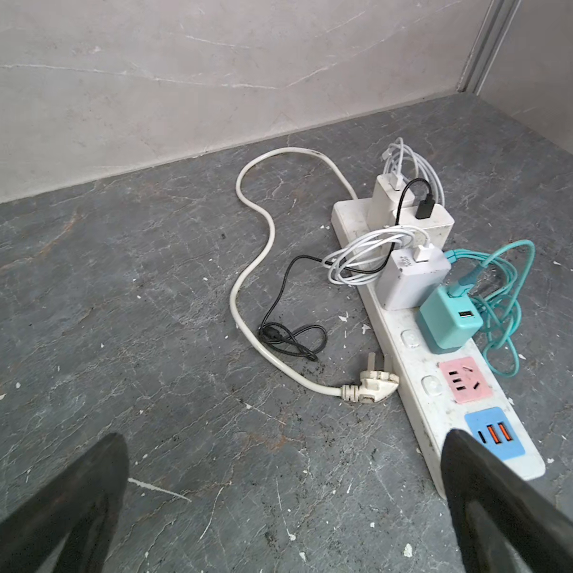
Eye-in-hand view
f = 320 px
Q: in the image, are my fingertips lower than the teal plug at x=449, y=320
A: yes
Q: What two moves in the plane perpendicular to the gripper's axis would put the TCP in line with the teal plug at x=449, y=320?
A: 5.3 inches to the right, 2.5 inches down
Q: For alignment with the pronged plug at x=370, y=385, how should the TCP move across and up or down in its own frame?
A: 2.9 inches to the right, 4.7 inches down
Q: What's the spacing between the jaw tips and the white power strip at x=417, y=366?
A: 8.8 inches
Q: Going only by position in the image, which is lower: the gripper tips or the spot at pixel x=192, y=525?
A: the spot at pixel x=192, y=525
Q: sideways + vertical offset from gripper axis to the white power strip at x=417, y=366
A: 4.6 inches to the right, 4.3 inches down
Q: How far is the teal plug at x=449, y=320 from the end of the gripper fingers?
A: 8.5 inches
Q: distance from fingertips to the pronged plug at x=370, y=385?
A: 8.0 inches
